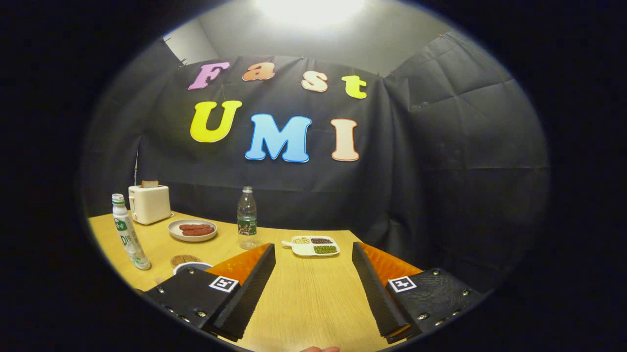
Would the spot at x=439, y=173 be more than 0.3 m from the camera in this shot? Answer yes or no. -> yes
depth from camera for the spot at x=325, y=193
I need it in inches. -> Its depth is about 34.7 in.
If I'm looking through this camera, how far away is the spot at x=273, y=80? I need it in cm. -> Close to 82.3 cm.
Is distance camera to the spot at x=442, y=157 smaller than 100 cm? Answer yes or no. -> yes
